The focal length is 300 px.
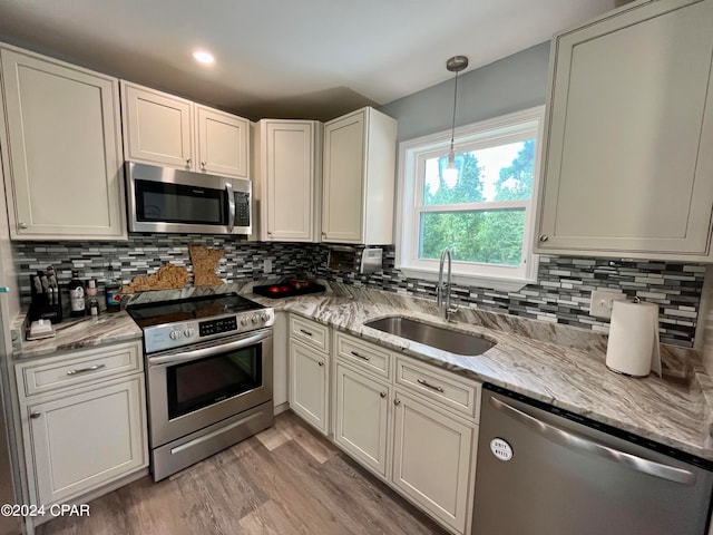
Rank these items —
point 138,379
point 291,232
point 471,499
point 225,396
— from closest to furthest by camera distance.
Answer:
point 471,499
point 138,379
point 225,396
point 291,232

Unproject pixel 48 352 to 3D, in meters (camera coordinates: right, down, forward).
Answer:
(-1.37, 0.38, 1.32)

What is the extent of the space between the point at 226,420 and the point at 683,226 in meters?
2.41

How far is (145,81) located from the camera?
201cm

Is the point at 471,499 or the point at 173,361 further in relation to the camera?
the point at 173,361

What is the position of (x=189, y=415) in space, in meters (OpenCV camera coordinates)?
(-0.98, 0.87, 1.75)

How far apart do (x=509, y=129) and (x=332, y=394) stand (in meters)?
1.93

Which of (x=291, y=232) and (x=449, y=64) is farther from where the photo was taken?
(x=291, y=232)

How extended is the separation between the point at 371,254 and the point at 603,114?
1.46 metres

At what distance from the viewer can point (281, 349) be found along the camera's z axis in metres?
2.21

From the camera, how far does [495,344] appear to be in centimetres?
153

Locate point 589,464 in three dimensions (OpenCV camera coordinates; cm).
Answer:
(74, 63, 95)

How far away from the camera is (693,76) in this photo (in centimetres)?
96

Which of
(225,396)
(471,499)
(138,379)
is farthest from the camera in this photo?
(225,396)

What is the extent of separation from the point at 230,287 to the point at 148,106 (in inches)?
53.7

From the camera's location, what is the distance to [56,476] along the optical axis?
141 cm

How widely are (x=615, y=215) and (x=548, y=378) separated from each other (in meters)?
0.66

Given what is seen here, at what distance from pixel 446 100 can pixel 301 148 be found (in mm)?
1090

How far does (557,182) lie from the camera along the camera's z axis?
4.05 ft

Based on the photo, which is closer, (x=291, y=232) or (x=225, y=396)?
(x=225, y=396)

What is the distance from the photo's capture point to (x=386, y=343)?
152cm

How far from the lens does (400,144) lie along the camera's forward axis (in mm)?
2213

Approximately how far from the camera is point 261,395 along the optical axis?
2082 mm
